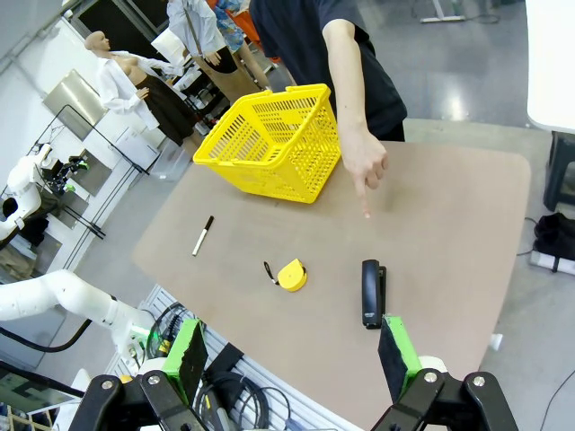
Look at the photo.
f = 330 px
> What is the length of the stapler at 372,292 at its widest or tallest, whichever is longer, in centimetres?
About 12.0 cm.
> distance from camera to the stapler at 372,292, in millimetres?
Maybe 526 mm.
